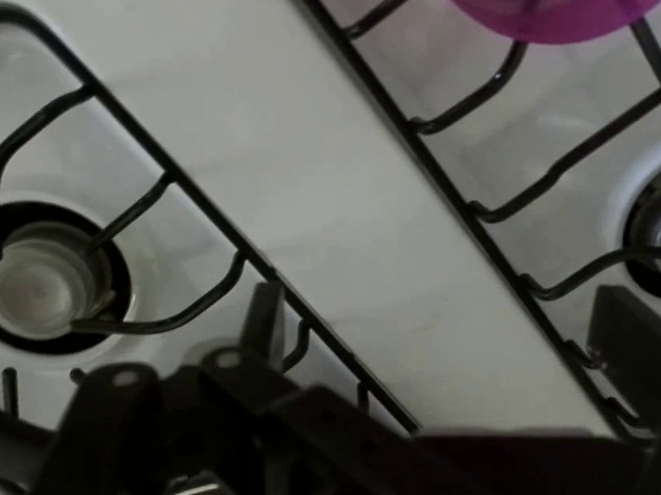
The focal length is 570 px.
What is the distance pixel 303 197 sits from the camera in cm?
31.0

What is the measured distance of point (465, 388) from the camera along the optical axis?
0.36m

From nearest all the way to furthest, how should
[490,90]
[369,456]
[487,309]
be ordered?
[369,456], [490,90], [487,309]

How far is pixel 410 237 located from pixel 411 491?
25.3 cm

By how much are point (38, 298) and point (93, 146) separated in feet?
0.32

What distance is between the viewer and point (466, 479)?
0.248ft

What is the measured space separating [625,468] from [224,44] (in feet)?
0.83

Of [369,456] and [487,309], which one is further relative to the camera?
[487,309]

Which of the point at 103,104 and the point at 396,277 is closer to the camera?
the point at 103,104

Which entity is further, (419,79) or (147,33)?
(419,79)

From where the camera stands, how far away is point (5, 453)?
9.33 inches

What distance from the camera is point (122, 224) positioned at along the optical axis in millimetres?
282

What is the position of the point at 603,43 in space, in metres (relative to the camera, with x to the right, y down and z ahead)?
(0.146, -0.110, 0.307)

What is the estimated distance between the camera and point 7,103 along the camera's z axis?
29.8cm

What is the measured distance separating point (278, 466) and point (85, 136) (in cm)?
26.6

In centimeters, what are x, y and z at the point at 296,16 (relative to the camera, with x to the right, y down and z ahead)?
(-1.7, -11.3, 27.8)

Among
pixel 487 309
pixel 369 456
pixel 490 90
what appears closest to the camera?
pixel 369 456

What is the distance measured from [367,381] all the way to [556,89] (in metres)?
0.20

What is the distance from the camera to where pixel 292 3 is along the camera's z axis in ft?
0.91

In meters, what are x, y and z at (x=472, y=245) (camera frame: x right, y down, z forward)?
(0.081, -0.001, 0.326)

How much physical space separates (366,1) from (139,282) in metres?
0.21

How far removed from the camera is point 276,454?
0.308 feet

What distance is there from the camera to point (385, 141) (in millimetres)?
302
